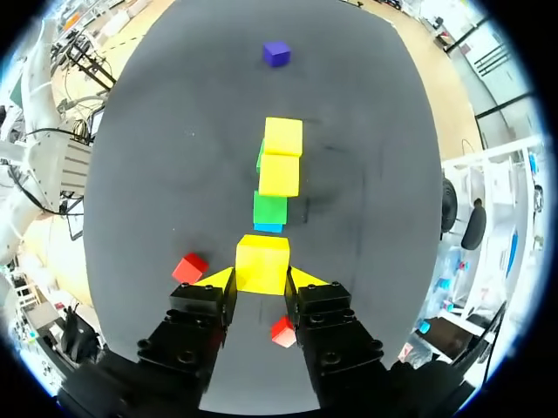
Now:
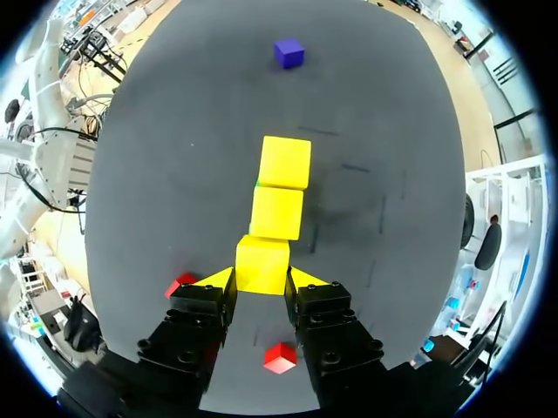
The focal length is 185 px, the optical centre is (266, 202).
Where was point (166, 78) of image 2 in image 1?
[162, 77]
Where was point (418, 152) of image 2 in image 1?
[394, 136]
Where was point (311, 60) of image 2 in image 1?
[296, 59]
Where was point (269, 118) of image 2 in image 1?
[261, 111]
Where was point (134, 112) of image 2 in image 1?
[132, 110]
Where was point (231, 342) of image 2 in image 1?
[237, 323]
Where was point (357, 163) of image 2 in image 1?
[339, 146]
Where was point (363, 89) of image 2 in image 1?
[341, 83]
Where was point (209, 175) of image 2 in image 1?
[209, 162]
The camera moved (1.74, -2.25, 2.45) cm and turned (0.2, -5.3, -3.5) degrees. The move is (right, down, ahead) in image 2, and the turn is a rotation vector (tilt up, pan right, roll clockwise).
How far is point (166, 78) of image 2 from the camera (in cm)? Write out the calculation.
Match in image 1: (162, 77)
Lens distortion: too large to triangulate
Estimated depth ≈ 21.0 cm
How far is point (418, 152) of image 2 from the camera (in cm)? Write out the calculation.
Match in image 1: (394, 136)
Lens distortion: too large to triangulate
Estimated depth ≈ 18.9 cm
